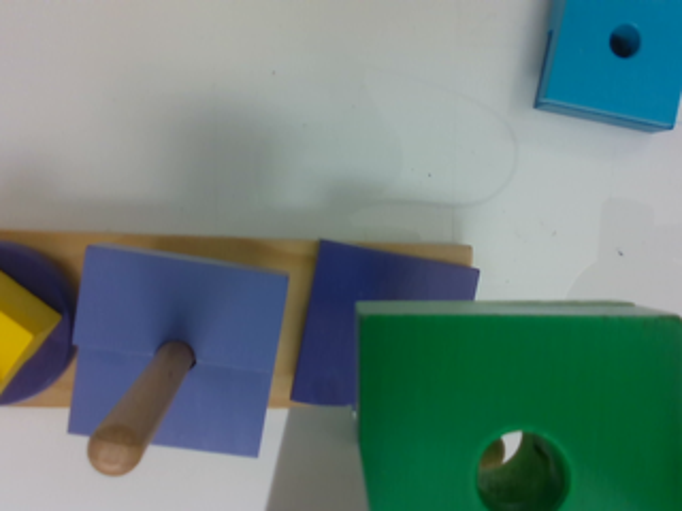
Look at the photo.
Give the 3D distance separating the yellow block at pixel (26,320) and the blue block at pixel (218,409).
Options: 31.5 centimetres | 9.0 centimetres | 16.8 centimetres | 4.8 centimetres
9.0 centimetres
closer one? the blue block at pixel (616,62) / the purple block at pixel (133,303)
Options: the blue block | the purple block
the purple block
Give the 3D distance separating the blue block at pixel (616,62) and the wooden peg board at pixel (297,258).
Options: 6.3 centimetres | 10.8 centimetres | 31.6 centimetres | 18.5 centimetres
18.5 centimetres
